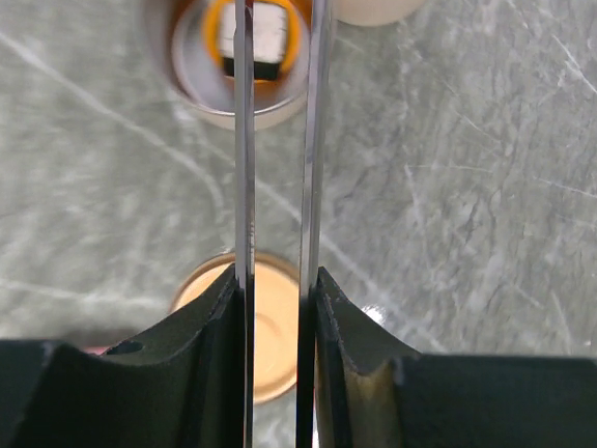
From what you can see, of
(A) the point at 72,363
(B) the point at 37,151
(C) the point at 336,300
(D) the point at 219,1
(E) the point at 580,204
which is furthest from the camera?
(E) the point at 580,204

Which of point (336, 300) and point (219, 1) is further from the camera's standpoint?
point (219, 1)

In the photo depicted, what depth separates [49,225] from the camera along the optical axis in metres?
0.297

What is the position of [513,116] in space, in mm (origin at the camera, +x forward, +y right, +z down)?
(311, 165, -83)

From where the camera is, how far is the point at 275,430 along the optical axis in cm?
31.4

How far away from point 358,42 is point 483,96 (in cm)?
10.5

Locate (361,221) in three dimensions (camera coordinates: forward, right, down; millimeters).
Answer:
(309, 47, -2)

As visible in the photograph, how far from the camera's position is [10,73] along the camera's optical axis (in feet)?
0.951

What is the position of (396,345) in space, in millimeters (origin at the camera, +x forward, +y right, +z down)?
(79, 19, 24)

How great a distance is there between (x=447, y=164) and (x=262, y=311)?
0.178 m

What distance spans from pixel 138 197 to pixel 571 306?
1.141 feet

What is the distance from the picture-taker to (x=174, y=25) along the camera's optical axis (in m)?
0.276

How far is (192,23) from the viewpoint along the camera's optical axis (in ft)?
0.933

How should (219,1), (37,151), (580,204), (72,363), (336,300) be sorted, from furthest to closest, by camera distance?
(580,204) → (37,151) → (219,1) → (336,300) → (72,363)

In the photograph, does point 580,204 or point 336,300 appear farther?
point 580,204

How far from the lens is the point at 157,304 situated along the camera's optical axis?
30.4 cm

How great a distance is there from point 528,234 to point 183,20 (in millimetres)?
303

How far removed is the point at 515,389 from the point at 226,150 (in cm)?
28.6

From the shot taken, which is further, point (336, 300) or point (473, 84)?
point (473, 84)

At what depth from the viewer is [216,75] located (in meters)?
0.288

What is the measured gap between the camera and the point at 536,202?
31.5cm

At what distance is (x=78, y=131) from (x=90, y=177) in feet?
0.115

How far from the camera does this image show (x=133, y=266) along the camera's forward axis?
301 millimetres
